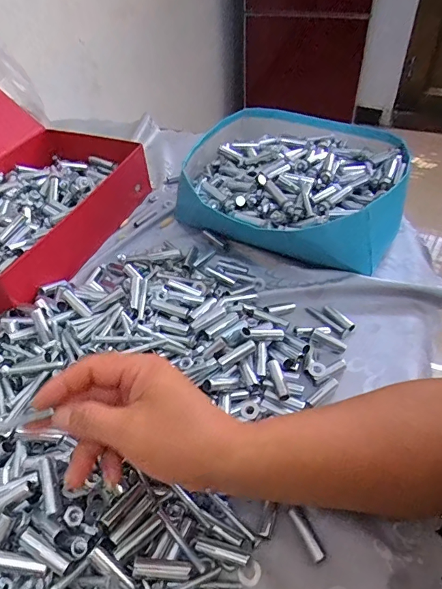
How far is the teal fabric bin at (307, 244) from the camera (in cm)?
58.4
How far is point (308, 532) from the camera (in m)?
0.315
